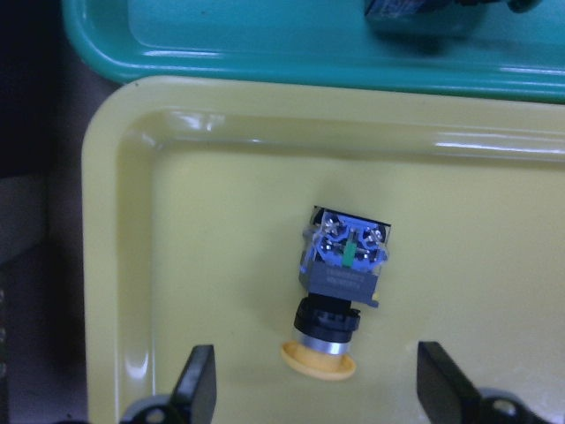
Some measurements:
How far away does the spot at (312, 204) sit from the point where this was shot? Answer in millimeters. approx. 212 millimeters
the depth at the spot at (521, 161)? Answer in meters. approx. 0.218 meters
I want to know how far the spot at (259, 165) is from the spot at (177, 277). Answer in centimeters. approx. 7.1 centimeters
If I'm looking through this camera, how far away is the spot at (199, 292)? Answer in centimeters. approx. 21.3 centimeters
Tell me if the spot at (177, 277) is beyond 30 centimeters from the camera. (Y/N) N
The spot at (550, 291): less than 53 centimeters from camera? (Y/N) Y
